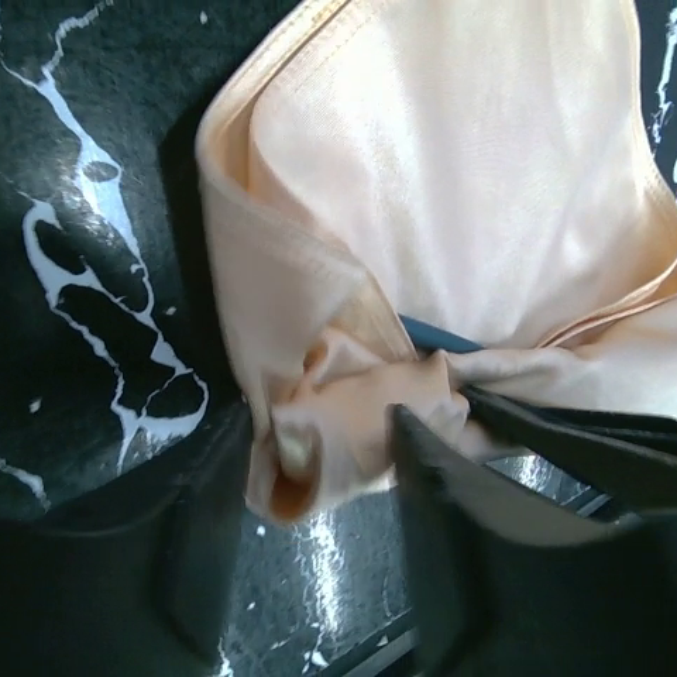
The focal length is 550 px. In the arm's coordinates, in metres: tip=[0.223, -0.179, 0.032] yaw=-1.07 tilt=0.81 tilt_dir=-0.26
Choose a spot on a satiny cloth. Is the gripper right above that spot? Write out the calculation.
Satiny cloth: pixel (430, 161)
Spot straight below the gripper: (320, 414)
Gap right in the image ≈ 0.060 m
Gap up in the image ≈ 0.065 m
Image right, in the arm's axes = (cos(yaw), sin(yaw)) = (cos(-1.07), sin(-1.07)) = (0.480, -0.877)
Image up, in the arm's axes = (-sin(yaw), cos(yaw)) = (0.877, 0.480)
Move = gap right × image right + gap up × image up = 0.060 × (0.480, -0.877) + 0.065 × (0.877, 0.480) = (0.086, -0.021) m
Goal = tip + move = (0.223, -0.179) + (0.086, -0.021) = (0.309, -0.200) m
Distance to move = √(0.086² + (-0.021)²) = 0.089 m
Lined up (within 0.02 m)? 0.089 ≥ 0.02, so no
